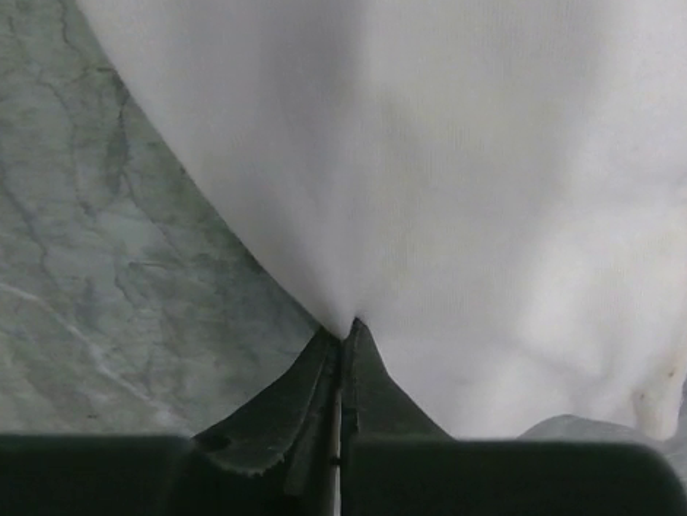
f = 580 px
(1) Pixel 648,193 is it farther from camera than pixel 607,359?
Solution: no
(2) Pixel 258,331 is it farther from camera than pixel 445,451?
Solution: yes
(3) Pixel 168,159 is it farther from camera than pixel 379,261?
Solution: no
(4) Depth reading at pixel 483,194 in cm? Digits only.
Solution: 12.0
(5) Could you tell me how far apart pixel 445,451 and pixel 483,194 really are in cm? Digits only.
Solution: 9.3
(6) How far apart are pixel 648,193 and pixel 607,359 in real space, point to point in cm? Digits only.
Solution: 6.8
